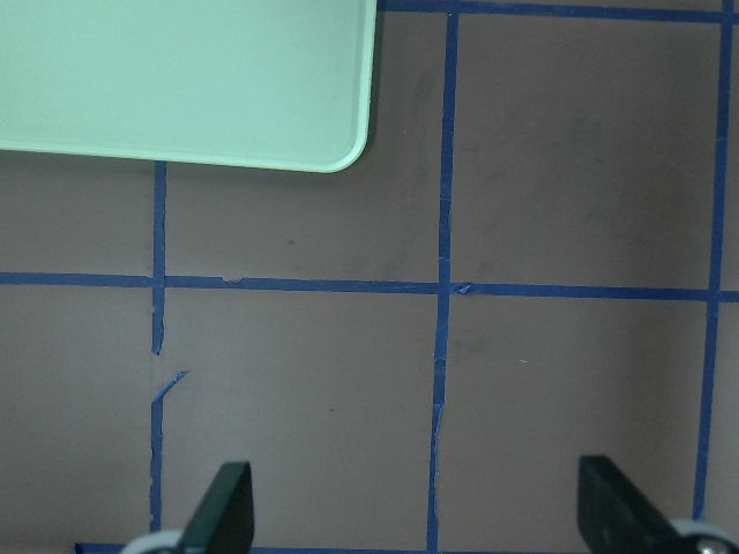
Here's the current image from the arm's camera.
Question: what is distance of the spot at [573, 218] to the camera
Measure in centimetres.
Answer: 46.0 cm

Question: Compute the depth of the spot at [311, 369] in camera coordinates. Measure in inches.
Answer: 18.3 in

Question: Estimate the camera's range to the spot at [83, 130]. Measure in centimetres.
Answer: 44.8 cm

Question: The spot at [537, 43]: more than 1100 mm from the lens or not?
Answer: No

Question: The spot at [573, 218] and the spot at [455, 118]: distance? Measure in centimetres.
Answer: 13.3 cm

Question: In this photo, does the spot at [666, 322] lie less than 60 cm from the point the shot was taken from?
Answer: Yes

